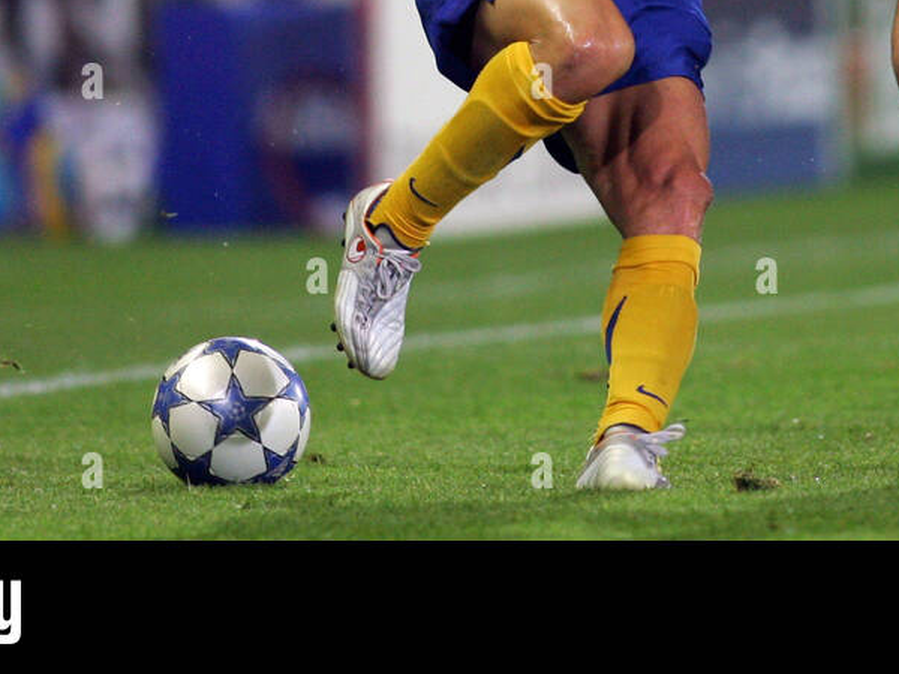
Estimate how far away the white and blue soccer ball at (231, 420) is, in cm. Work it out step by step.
Edges: (150, 413), (311, 413)
Real size ≈ 28.2 cm
Apparent size = 311 - 150 = 161 px
Focal length ≈ 3010 px
Depth = focal length * real size / apparent size = 3010 * 28.2 / 161 = 527.2 cm
